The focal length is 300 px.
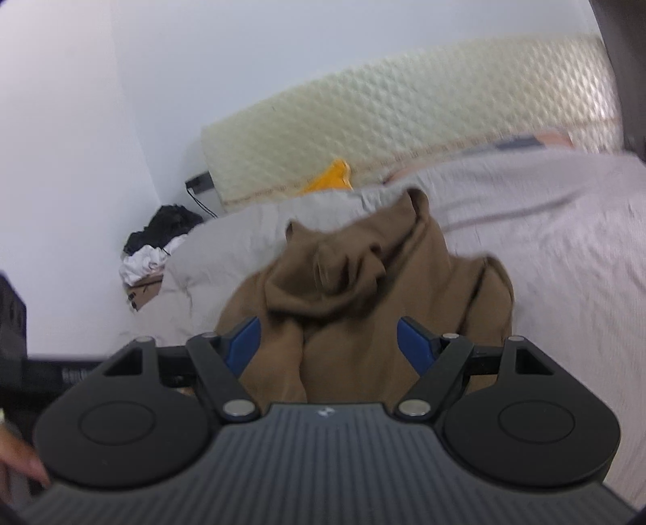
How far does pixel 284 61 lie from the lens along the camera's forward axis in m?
1.067

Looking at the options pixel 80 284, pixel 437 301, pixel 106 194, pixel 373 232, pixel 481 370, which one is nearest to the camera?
pixel 481 370

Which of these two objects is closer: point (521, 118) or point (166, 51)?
point (521, 118)

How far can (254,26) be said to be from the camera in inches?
39.90

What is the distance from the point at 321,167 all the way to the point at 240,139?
0.363 metres

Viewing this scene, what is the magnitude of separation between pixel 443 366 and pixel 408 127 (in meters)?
1.063

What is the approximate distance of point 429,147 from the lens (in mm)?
1001

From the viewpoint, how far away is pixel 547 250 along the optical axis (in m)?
0.502

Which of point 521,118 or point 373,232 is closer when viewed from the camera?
point 373,232

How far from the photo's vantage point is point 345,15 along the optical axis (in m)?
0.940

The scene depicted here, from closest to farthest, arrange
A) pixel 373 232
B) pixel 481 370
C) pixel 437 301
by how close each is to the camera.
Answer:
pixel 481 370, pixel 437 301, pixel 373 232

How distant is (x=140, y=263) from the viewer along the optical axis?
3.629 ft

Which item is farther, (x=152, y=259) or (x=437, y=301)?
(x=152, y=259)

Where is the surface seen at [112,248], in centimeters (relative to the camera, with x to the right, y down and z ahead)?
(-102.5, -0.6, 115.9)

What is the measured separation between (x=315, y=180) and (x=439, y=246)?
66.6 centimetres

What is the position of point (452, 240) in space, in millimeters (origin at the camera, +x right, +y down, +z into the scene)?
(285, -22, 649)

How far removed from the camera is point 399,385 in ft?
1.110

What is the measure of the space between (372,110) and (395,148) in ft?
0.528

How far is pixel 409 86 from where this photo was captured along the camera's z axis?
3.050ft

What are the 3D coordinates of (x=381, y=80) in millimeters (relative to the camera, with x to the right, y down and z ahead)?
(192, -607, 943)

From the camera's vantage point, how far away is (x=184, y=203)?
1446 mm

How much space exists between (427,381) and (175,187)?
1629 mm

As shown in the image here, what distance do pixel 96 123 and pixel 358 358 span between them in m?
1.619
